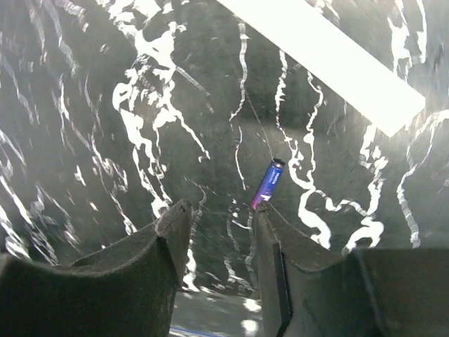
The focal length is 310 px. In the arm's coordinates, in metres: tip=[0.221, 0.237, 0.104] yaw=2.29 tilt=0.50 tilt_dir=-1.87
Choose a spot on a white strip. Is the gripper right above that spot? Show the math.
White strip: pixel (287, 20)
Going straight down, the gripper lands at: (258, 142)
Error right in the image ≈ 0.017 m
Error up in the image ≈ 0.083 m
Image right, in the arm's axes = (cos(yaw), sin(yaw)) = (cos(2.29), sin(2.29)) = (-0.659, 0.752)
Image up, in the arm's axes = (-sin(yaw), cos(yaw)) = (-0.752, -0.659)
Move = error right × image right + error up × image up = 0.017 × (-0.659, 0.752) + 0.083 × (-0.752, -0.659) = (-0.074, -0.042) m
New position = tip + move = (0.221, 0.237) + (-0.074, -0.042) = (0.147, 0.195) m
Distance to move = √((-0.074)² + (-0.042)²) = 0.085 m
Lined up (within 0.02 m)? 0.085 ≥ 0.02, so no
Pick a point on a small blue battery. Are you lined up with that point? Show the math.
Small blue battery: pixel (276, 166)
Going straight down, the gripper lands at: (258, 142)
Error right in the image ≈ 0.015 m
Error up in the image ≈ -0.017 m
Image right, in the arm's axes = (cos(yaw), sin(yaw)) = (cos(2.29), sin(2.29)) = (-0.659, 0.752)
Image up, in the arm's axes = (-sin(yaw), cos(yaw)) = (-0.752, -0.659)
Move = error right × image right + error up × image up = 0.015 × (-0.659, 0.752) + (-0.017) × (-0.752, -0.659) = (0.003, 0.022) m
New position = tip + move = (0.221, 0.237) + (0.003, 0.022) = (0.224, 0.259) m
Distance to move = √(0.003² + 0.022²) = 0.022 m
Lined up (within 0.02 m)? 0.022 ≥ 0.02, so no
